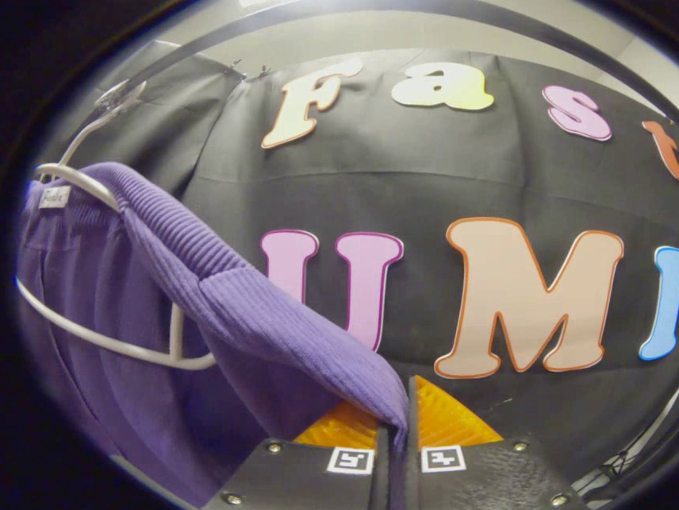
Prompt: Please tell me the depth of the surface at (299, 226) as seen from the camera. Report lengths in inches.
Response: Maybe 19.5 in.

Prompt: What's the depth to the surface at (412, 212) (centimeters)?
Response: Its depth is about 40.1 cm.

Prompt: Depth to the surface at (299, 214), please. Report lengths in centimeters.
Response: The surface at (299, 214) sits about 49.9 cm away.

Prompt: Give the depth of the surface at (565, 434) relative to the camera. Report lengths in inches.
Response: I'd estimate 8.6 in.

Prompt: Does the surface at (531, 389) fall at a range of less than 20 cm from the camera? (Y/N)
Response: N

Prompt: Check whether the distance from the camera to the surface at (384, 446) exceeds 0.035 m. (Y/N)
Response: Y

